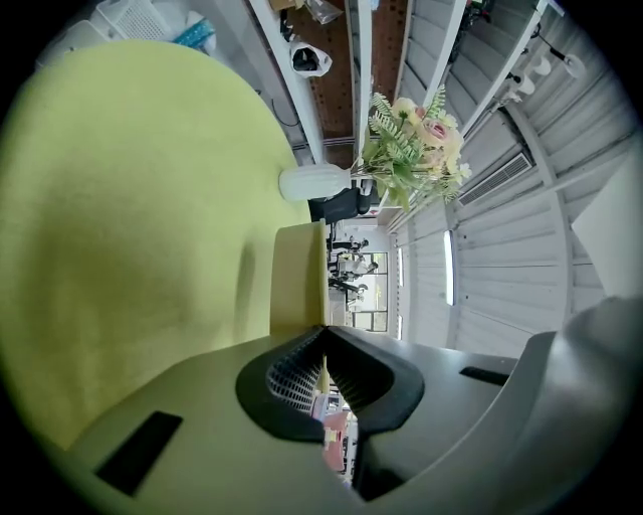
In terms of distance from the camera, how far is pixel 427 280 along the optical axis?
3628 millimetres

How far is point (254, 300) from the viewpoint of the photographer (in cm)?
18.8

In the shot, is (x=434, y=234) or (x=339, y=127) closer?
(x=339, y=127)

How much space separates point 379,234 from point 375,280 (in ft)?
5.019

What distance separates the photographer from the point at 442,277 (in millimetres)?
2940

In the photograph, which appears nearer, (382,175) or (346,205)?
(382,175)

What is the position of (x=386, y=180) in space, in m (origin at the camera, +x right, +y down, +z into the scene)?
(0.104, -0.123, 0.223)

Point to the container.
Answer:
(298, 283)

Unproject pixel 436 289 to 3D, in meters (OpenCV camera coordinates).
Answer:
(2.772, 0.816, 3.159)

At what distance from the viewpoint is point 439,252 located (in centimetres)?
309.1

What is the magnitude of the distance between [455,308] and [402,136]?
3.445 meters

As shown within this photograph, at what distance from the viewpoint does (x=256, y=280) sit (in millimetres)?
196

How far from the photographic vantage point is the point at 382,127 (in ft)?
0.536

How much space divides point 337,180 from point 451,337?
363.7 centimetres

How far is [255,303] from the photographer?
0.624 ft

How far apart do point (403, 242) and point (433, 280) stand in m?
1.729

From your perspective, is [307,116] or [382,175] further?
[307,116]

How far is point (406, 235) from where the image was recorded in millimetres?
4581
